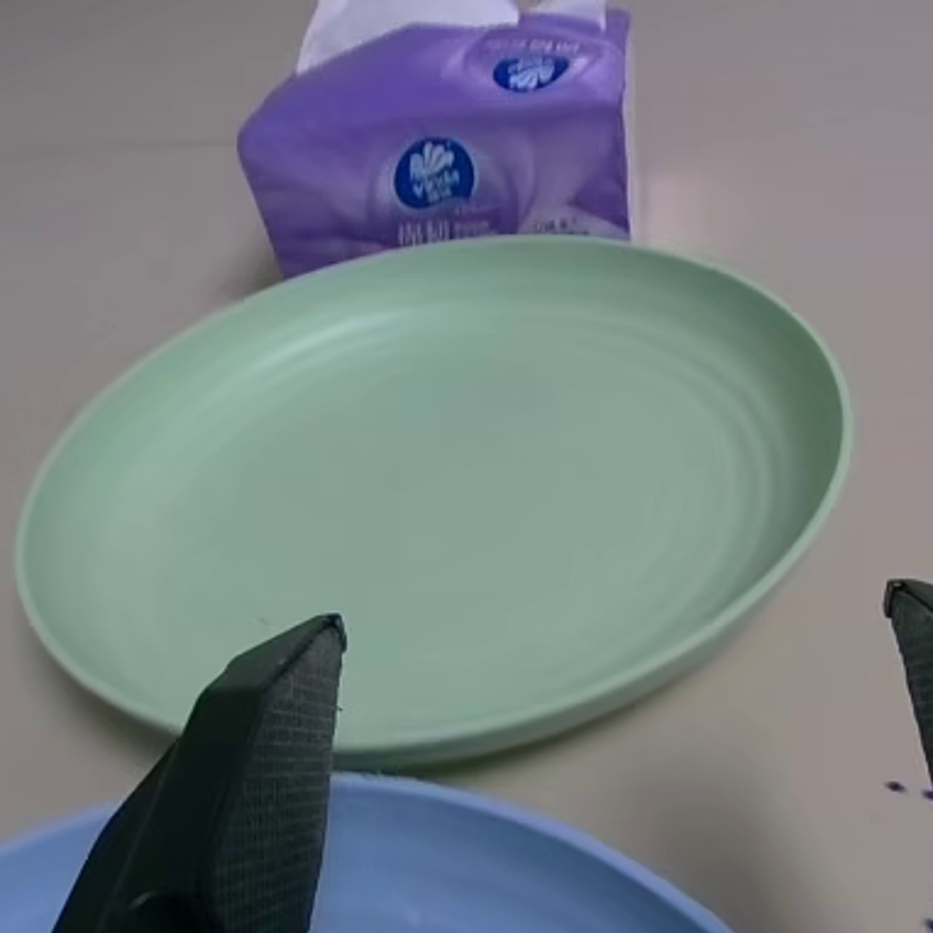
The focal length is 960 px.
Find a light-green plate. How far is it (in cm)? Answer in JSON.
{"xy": [438, 477], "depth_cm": 23.4}
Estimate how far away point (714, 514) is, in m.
0.214
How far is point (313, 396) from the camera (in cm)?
26.3
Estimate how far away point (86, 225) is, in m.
0.365
